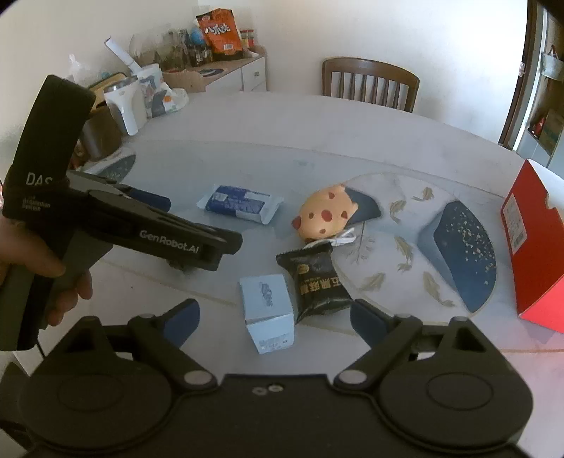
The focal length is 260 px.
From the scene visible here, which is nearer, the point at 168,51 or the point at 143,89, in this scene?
the point at 143,89

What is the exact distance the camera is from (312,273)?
0.741 feet

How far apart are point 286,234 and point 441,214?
222 mm

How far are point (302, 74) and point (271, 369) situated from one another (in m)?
1.31

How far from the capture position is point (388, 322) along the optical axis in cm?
9.3

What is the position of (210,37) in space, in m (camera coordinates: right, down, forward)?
(-0.292, -0.905, 0.884)

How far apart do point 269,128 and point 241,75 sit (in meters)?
0.62

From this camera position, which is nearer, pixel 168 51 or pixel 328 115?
pixel 328 115

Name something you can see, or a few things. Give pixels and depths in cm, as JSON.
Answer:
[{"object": "small white box", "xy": [268, 314], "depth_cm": 15.8}]

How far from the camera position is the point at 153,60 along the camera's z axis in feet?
2.32

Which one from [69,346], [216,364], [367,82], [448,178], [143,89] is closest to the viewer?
[69,346]

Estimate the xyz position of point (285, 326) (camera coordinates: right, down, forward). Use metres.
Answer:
(0.006, 0.057, 0.172)

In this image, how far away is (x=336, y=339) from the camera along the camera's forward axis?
0.22 m

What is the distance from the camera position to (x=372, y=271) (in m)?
0.26

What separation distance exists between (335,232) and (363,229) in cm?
5.9

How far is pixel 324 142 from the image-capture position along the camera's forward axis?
1.451 ft

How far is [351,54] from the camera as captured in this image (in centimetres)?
96.6

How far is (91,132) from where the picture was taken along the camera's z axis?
16.66 inches
